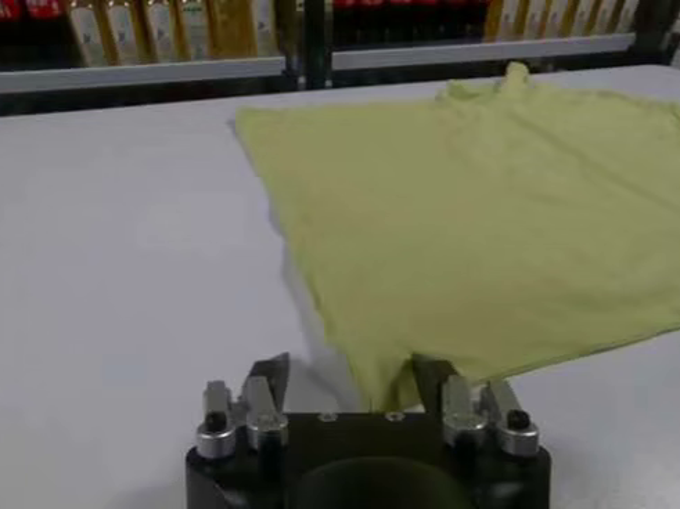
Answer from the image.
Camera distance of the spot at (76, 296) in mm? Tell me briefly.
I'd say 276 mm.

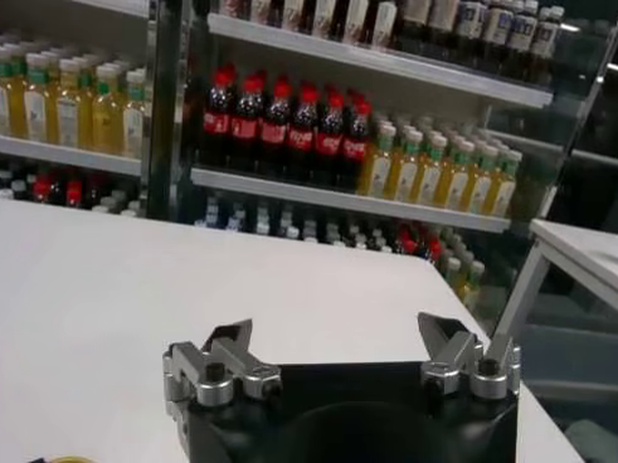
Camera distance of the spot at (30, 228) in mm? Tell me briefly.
I'd say 499 mm.

